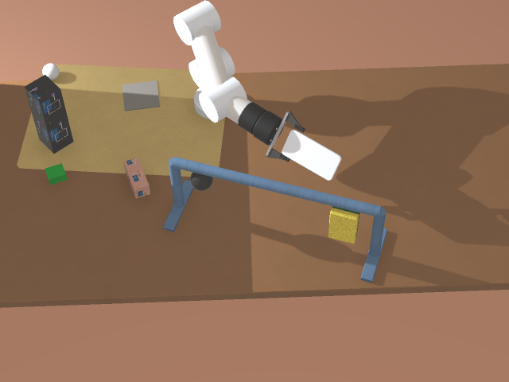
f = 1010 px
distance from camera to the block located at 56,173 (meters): 2.62
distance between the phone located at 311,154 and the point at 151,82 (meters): 0.61
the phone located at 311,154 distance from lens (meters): 2.47
